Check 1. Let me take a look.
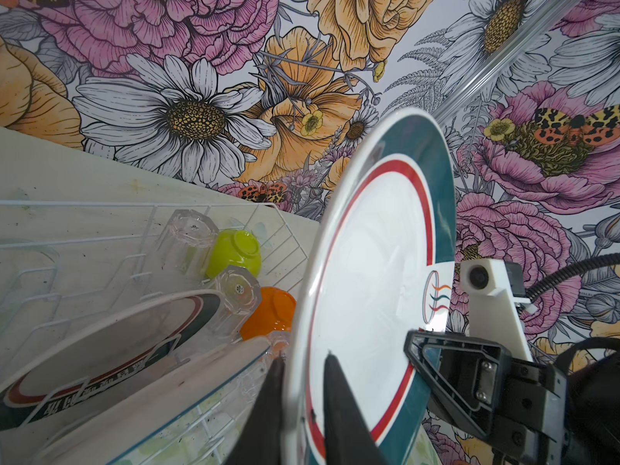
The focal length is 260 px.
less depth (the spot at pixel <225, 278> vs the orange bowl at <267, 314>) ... the spot at pixel <225, 278>
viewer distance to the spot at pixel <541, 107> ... 0.63 m
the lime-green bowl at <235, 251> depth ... 0.43 m
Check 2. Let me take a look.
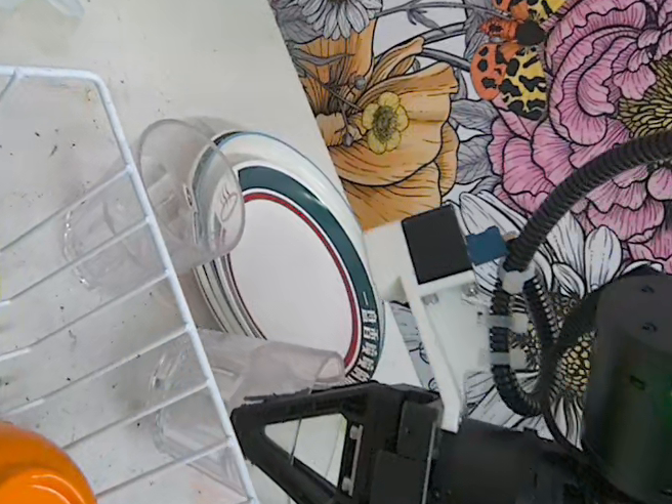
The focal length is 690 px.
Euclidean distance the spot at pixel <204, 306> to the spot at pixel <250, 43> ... 0.30 m
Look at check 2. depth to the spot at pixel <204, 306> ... 0.50 m
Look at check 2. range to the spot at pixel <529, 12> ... 0.70 m
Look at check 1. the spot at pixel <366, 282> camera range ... 0.15 m
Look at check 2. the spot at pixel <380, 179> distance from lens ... 0.80 m
